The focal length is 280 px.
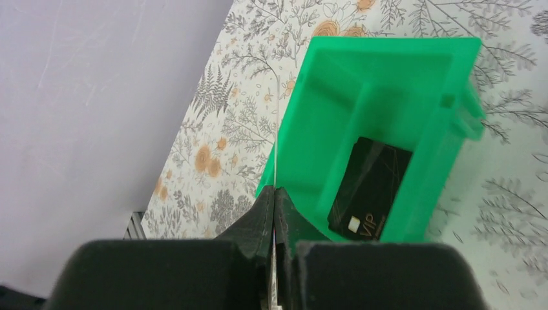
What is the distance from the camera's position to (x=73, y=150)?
487 mm

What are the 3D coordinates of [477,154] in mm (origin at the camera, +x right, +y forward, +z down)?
(144, 198, -3)

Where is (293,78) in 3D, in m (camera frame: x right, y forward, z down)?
(0.020, 0.342, -0.098)

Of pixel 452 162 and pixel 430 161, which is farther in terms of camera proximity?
pixel 452 162

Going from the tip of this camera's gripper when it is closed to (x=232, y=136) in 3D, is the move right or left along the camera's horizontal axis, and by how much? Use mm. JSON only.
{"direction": "left", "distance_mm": 64}

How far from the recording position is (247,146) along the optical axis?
382mm

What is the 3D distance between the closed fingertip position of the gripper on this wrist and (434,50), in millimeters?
119

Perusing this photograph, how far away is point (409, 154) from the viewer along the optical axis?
22.0cm

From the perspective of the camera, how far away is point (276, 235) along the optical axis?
0.276ft

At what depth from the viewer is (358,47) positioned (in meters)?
0.190

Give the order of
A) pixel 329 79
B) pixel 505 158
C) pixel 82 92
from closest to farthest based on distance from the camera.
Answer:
pixel 505 158 → pixel 329 79 → pixel 82 92

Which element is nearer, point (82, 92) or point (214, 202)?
point (214, 202)

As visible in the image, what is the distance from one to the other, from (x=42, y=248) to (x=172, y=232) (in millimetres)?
287

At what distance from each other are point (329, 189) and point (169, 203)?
351mm

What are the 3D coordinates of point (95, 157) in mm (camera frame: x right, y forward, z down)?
(-336, 515, -2)

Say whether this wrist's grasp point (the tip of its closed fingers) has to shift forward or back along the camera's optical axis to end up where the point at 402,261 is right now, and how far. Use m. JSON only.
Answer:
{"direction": "back", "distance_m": 0.118}

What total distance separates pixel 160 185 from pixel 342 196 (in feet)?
1.362

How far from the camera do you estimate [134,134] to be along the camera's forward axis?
1.750 feet

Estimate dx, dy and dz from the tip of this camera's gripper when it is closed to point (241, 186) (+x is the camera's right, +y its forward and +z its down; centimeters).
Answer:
(-4.7, 22.7, 2.0)

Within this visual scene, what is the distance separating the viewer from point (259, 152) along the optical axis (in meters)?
0.363

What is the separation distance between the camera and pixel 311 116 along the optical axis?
0.239 m

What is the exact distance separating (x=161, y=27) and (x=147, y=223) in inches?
14.72

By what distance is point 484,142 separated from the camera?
197 millimetres

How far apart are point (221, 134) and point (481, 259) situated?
0.346 m

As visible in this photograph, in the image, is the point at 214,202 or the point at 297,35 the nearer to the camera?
the point at 297,35

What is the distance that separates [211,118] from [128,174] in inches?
9.54

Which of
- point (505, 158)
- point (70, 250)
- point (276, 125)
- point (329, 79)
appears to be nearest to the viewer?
point (505, 158)
